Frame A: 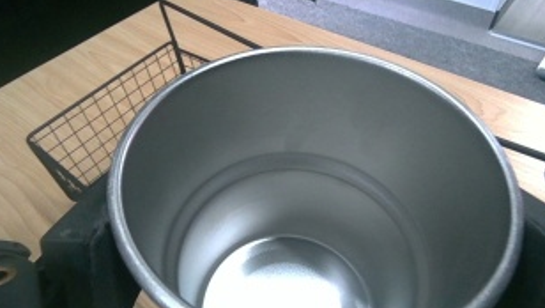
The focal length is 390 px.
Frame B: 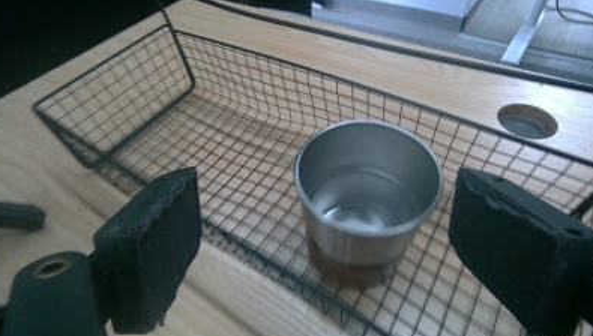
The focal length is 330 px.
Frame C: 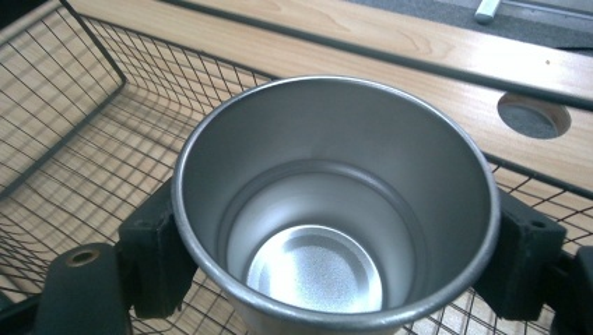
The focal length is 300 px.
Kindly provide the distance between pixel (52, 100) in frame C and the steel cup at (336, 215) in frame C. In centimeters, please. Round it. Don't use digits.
Thirty-one centimetres

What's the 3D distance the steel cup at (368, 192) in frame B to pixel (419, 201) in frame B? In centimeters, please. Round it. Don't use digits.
Five centimetres

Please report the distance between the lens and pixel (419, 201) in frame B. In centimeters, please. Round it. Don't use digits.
Twenty centimetres

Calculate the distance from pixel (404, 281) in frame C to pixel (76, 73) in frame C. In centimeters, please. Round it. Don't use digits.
Thirty-six centimetres

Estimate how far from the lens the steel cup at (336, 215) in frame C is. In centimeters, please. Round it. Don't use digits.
Thirteen centimetres

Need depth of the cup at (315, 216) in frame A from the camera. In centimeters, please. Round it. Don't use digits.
Thirteen centimetres

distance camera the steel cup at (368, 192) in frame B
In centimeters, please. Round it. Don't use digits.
Twenty-four centimetres

